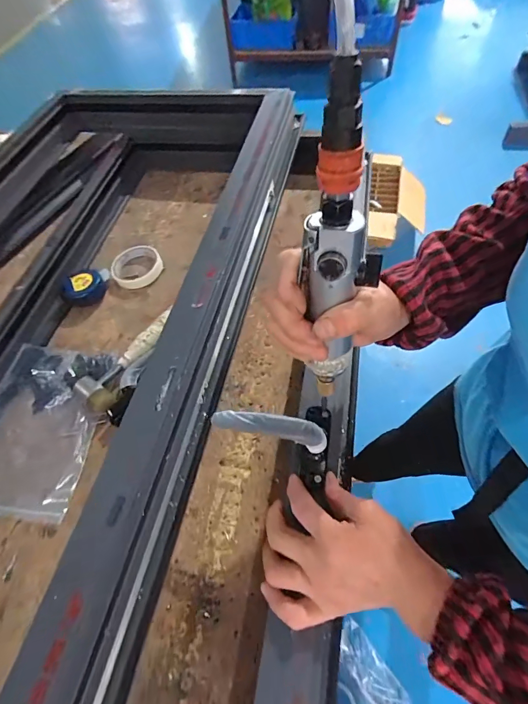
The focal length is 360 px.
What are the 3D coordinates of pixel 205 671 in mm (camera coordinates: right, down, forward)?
(-58, 317, 358)

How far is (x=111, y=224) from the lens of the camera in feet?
2.417

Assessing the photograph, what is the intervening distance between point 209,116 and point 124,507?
746 mm

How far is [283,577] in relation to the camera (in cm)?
31.5

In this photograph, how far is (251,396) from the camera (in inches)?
20.06

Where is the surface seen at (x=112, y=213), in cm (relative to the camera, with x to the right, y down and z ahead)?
(-31.6, -28.8, 75.1)

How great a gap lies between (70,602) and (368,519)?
249 millimetres

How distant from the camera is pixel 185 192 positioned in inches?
30.25

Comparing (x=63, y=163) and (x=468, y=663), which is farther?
(x=63, y=163)

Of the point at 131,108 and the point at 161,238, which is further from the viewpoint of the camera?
the point at 131,108

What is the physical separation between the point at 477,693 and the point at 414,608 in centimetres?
5.6

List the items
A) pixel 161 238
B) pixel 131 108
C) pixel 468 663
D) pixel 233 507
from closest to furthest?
1. pixel 468 663
2. pixel 233 507
3. pixel 161 238
4. pixel 131 108

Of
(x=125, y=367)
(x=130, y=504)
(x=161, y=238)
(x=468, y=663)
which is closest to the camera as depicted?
(x=468, y=663)

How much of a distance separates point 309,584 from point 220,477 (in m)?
0.181

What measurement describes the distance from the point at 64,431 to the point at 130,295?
0.819ft

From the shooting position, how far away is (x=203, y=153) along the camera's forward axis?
801 mm

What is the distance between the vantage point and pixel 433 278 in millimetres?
322

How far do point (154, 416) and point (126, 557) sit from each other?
12.3 cm

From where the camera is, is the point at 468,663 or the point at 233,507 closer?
the point at 468,663

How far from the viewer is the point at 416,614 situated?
11.33 inches

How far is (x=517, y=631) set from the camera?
24.8 cm

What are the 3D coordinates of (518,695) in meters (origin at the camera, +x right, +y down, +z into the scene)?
(0.165, 0.223, 0.234)

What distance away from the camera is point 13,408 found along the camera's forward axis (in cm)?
51.5
